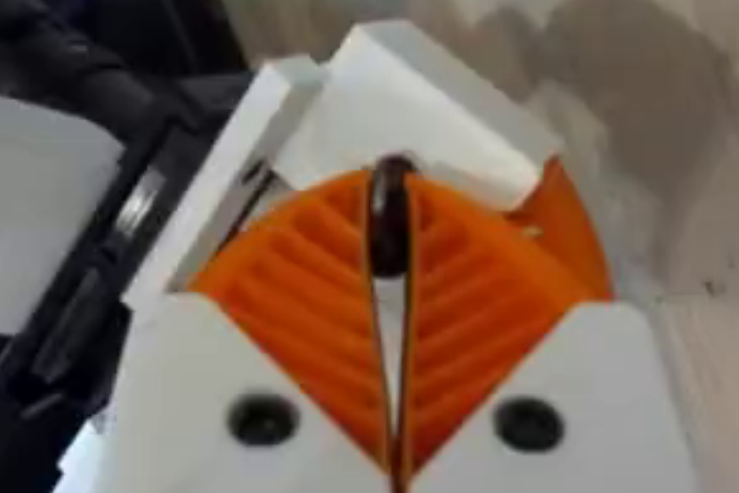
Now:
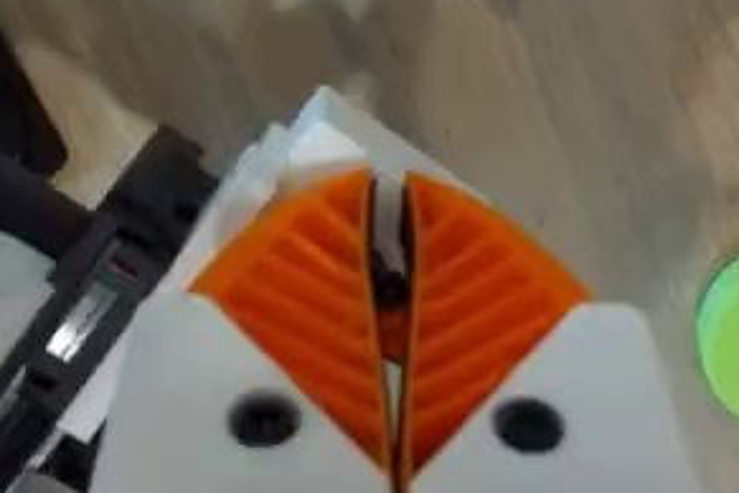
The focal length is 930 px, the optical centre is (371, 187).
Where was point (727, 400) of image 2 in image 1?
out of view
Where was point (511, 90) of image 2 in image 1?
[697, 111]
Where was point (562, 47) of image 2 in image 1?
out of view
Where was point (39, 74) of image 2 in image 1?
hidden
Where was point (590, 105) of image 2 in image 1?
out of view
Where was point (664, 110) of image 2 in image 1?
out of view
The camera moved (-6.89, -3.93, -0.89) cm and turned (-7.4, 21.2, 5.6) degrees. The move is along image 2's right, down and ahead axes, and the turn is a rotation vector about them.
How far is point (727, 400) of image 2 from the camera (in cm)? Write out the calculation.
Same point in image 1: out of view, so can't triangulate
Depth by eye: about 37.8 cm
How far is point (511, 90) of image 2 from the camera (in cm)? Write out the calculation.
Same point in image 1: (697, 111)
Lens distortion: small
Without the rotation = (697, 111) rotated by (7.4, -21.2, -5.6) degrees = (329, -19)
Shift in x = 329 - 511 = -182 px
Pixels from centre = 329 - 371 = -42 px
Depth = (focal length * move right - pixels from centre * move ahead) / shift = (930 * (-6.89) - (-42) * (-0.89)) / (-182) = (-6407.7 - 37.38) / (-182) = -6445.08 / (-182) = 35.4 cm
